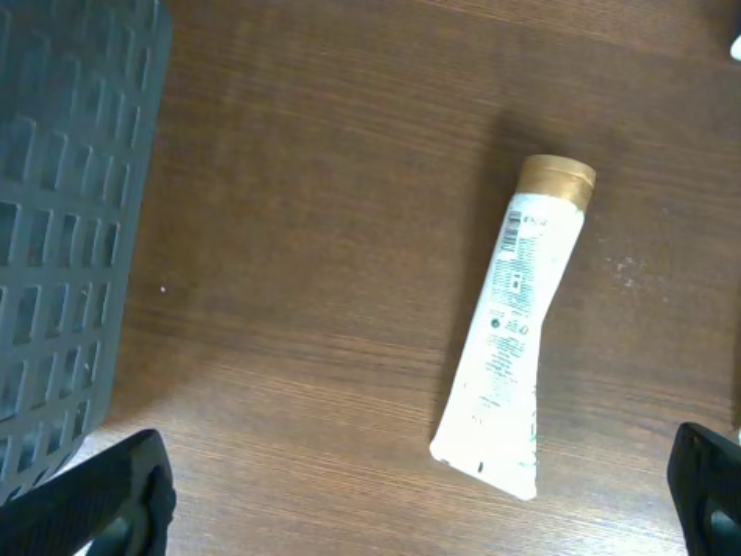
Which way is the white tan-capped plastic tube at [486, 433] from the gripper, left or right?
right
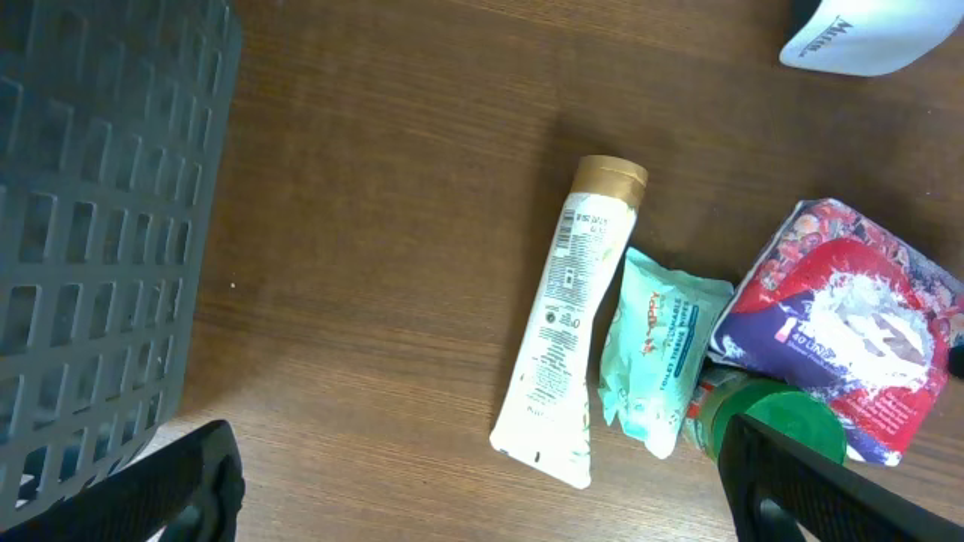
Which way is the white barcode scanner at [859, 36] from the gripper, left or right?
right
